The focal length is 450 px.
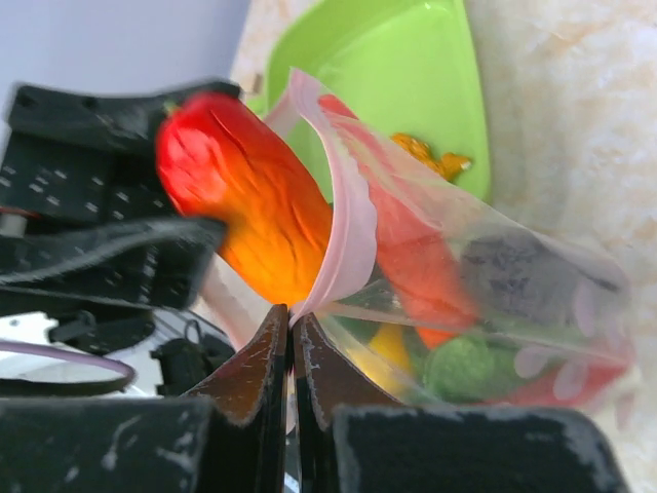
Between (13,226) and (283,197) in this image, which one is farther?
(13,226)

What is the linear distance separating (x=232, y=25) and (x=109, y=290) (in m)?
0.797

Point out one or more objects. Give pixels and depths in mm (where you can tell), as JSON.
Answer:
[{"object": "pepper", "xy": [243, 195], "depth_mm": 167}, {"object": "orange carrot", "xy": [413, 262]}]

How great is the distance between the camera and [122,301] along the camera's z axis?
20.4cm

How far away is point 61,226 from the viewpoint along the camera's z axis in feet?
0.692

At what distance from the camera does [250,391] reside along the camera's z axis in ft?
0.254

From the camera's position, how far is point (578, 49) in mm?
447

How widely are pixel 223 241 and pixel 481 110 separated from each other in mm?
398

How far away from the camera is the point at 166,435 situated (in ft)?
0.101

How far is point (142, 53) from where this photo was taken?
0.742 m

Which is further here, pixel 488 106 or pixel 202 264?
pixel 488 106

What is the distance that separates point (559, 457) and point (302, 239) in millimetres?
148

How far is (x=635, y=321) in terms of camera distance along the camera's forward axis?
1.258 feet

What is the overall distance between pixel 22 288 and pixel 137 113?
0.093m

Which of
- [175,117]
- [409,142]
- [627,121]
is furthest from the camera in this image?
[409,142]

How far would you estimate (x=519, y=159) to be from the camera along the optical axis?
1.528 feet

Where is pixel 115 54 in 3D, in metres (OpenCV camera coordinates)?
(-0.351, -0.316, 0.711)

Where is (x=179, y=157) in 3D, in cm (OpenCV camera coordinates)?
(-5.6, -3.3, 16.5)
